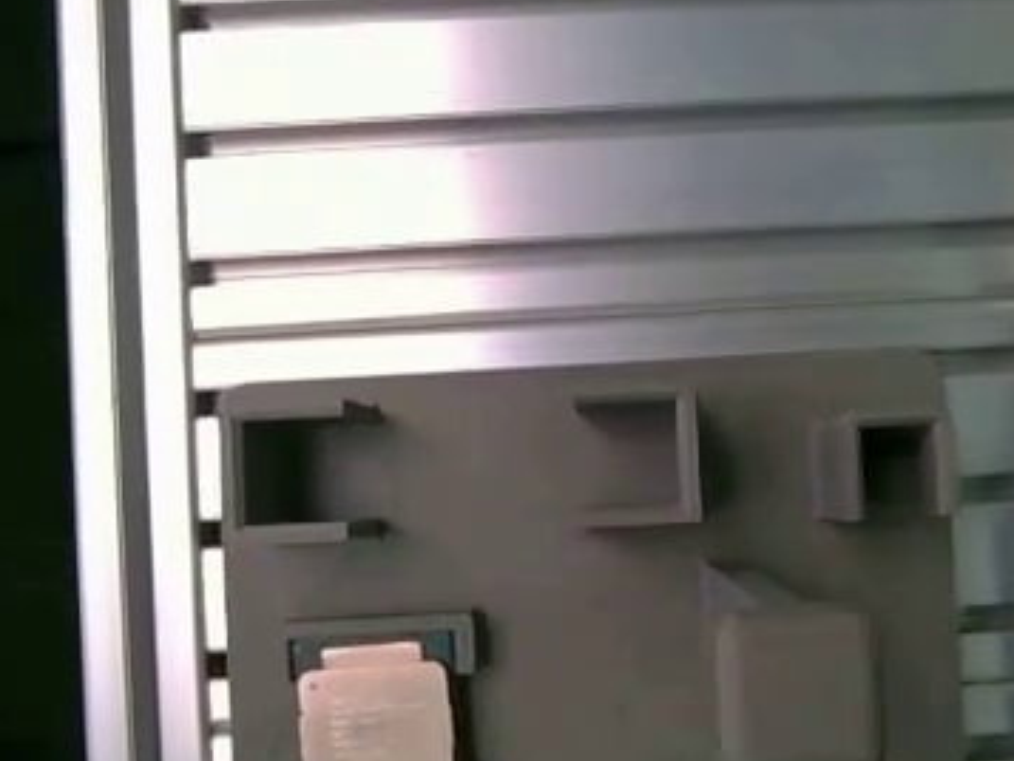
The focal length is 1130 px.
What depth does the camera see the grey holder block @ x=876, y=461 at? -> around 13.1 inches
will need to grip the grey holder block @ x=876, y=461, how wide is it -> around 1.6 inches
